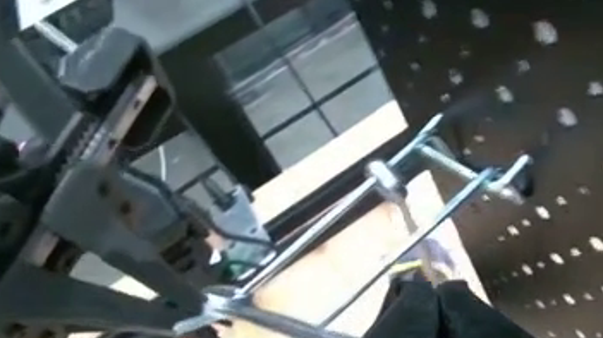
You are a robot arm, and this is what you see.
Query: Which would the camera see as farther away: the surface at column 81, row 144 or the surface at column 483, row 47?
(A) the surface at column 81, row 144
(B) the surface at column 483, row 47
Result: (A) the surface at column 81, row 144
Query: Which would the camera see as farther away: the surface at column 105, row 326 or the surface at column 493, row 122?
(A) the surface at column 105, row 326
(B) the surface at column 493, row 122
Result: (A) the surface at column 105, row 326
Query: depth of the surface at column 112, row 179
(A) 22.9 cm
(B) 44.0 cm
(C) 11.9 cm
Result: (A) 22.9 cm
